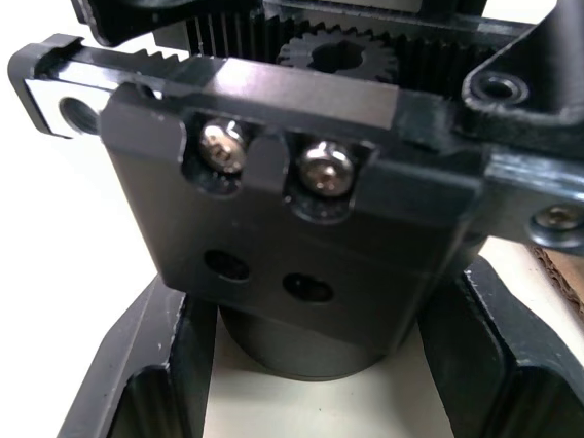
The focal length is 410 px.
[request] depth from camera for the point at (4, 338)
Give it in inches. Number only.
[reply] 3.4
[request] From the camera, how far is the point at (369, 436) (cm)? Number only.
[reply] 8.0
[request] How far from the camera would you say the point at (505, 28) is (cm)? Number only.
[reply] 6.1
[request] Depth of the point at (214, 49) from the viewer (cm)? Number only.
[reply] 6.7
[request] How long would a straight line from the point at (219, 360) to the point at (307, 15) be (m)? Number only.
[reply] 0.071
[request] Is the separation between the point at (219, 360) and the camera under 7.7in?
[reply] Yes.
